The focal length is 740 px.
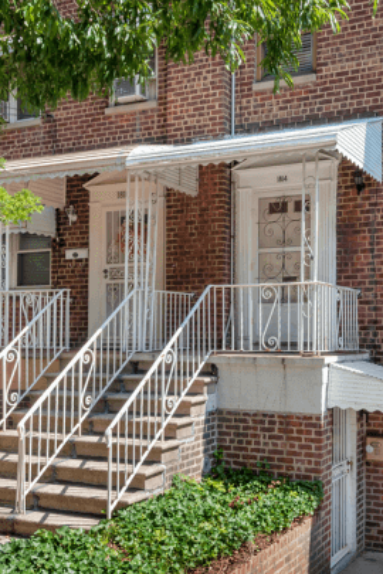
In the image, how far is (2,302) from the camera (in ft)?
34.0

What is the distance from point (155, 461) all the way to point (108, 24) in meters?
4.25

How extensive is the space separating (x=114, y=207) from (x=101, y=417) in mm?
4091

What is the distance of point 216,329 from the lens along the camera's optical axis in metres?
10.3

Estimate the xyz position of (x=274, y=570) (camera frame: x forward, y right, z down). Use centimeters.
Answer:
(706, 81, 266)

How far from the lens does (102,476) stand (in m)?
7.59

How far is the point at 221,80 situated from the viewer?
10.6 m

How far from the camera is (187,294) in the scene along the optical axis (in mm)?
10064

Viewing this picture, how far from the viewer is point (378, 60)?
31.0 feet

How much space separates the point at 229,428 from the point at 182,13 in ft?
15.3

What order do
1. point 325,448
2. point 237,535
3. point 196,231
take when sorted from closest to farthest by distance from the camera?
point 237,535 < point 325,448 < point 196,231

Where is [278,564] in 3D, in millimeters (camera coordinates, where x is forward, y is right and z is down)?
(7145, 857, 2645)

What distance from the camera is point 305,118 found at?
395 inches

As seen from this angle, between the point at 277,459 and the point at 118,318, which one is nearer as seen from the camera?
the point at 277,459

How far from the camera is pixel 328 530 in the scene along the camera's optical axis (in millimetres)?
8331

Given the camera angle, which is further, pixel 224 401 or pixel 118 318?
pixel 118 318

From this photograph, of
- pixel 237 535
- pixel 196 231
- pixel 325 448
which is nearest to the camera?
pixel 237 535

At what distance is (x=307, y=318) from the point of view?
30.7 ft

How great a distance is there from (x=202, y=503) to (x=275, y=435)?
1440 mm

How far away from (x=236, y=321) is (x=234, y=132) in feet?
9.04

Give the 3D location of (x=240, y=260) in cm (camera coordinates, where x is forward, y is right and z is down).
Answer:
(1045, 72, -39)

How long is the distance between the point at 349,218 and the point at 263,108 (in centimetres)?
211

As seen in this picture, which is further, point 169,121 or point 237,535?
point 169,121
